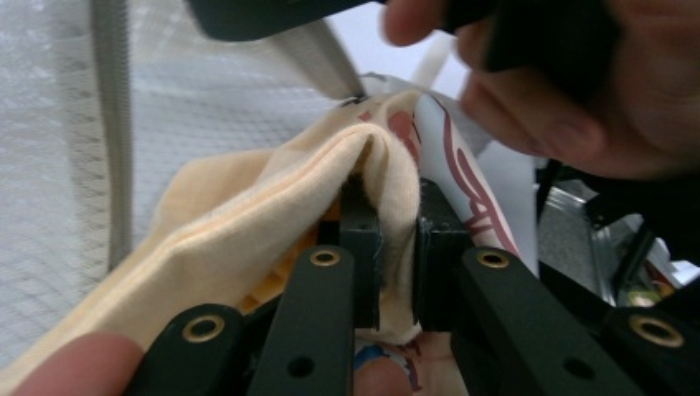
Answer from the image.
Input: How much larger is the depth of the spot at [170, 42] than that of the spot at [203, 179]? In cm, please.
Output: 5.7 centimeters
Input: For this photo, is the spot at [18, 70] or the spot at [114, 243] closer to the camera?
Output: The spot at [114, 243]
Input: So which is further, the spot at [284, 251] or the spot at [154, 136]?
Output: The spot at [154, 136]
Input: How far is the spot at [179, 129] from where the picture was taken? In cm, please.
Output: 17.9 centimeters
